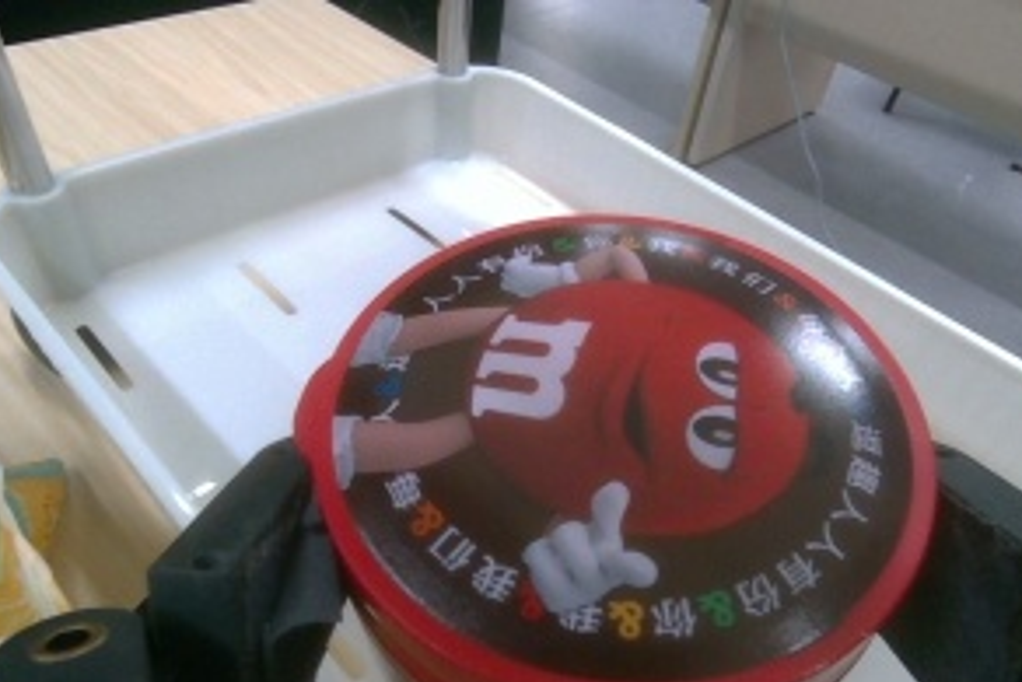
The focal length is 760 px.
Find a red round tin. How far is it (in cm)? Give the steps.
Location: (614, 435)
Edges: (353, 583), (906, 386)
Size in the image = √((906 - 353)² + (583 - 386)²) = 587 px
Physical size ≈ 6.5 cm
Depth = focal length · physical size / size in the image = 760 · 6.5 / 587 = 8.4 cm
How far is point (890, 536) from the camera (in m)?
0.076
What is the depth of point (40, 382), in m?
0.271
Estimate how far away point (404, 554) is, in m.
0.074
